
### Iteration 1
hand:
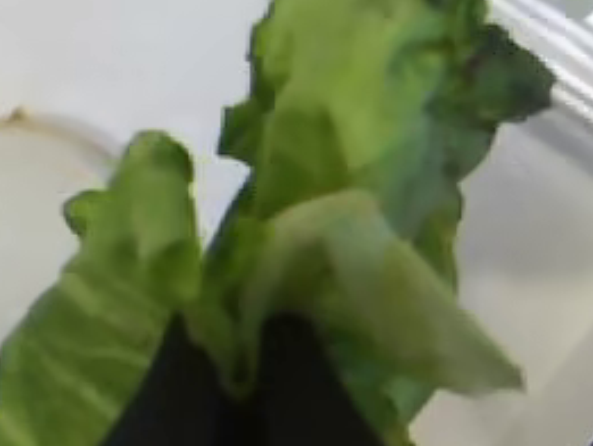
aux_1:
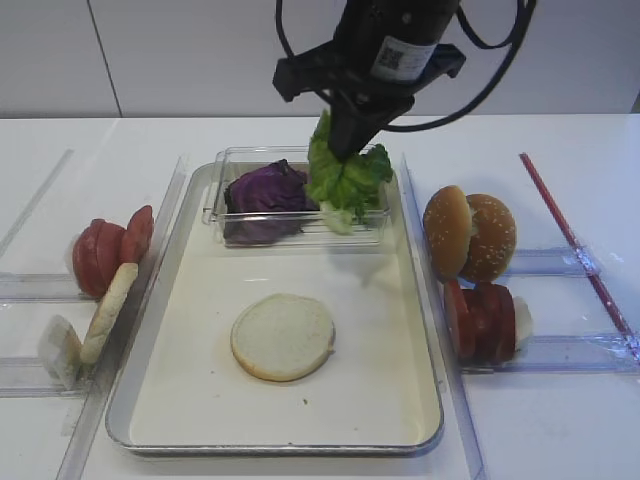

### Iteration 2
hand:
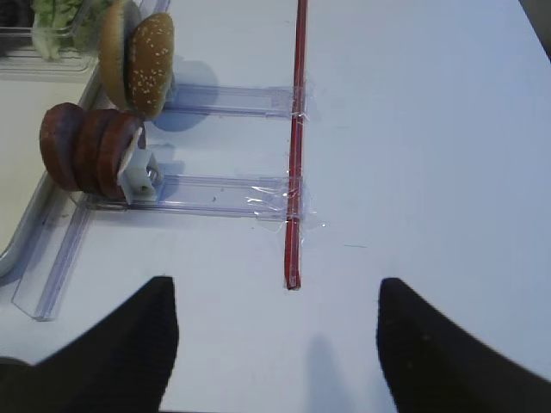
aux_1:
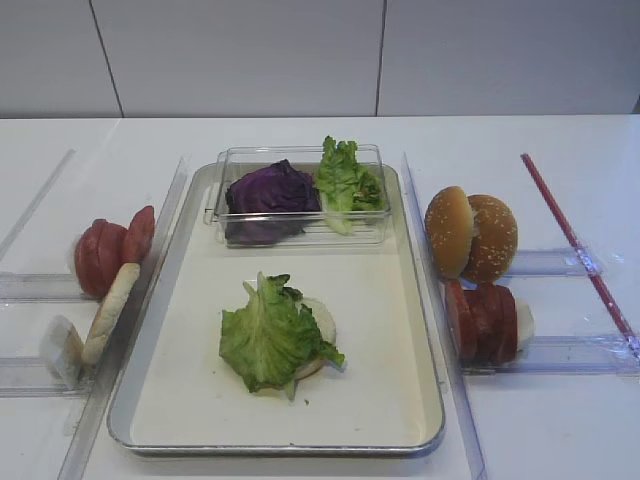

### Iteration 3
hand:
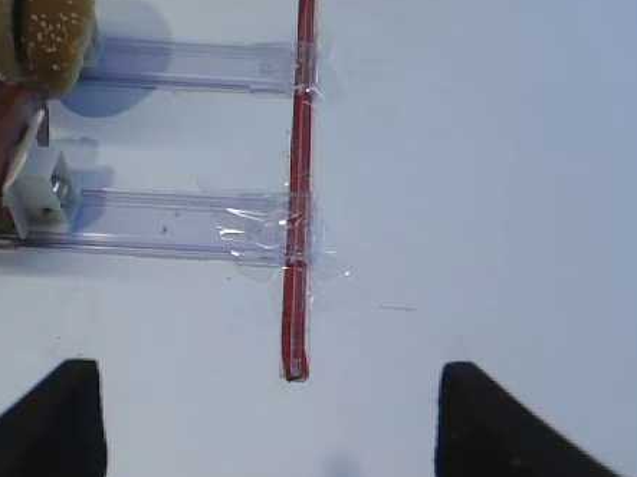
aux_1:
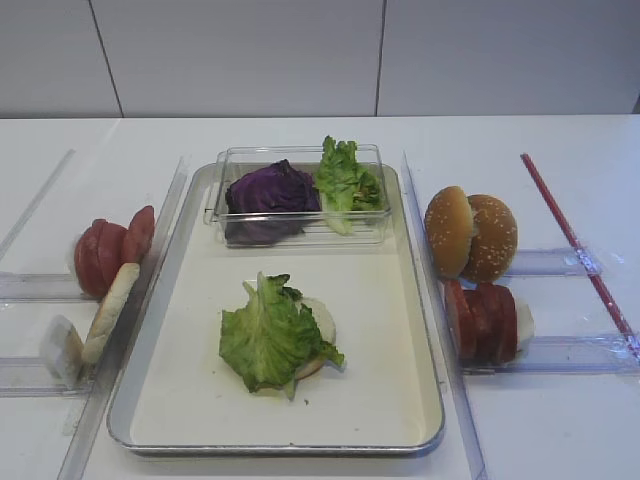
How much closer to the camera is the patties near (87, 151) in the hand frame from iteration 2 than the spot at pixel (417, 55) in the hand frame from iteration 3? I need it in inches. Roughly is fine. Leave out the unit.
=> 5
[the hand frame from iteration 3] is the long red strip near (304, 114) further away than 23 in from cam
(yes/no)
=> No.
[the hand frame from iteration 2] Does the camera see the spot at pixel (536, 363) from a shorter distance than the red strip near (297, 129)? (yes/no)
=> Yes.
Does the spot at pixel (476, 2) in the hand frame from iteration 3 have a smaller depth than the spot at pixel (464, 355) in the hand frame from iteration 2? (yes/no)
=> No.
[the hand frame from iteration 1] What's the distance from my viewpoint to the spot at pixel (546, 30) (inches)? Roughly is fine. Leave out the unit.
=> 10
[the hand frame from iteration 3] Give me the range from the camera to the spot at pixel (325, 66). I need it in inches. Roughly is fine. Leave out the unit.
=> 16
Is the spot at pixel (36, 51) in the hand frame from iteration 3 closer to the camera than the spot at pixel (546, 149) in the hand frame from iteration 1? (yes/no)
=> No.
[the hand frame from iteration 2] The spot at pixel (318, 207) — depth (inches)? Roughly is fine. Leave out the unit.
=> 13
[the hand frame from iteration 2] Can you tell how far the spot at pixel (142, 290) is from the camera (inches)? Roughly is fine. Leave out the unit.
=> 4
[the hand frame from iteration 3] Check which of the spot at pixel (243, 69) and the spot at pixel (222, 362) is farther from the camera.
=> spot at pixel (243, 69)
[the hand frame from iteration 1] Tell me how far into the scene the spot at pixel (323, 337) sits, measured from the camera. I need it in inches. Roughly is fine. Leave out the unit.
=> 5
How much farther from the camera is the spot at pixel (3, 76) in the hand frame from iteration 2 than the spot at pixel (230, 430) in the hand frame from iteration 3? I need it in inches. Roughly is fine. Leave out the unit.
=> 5
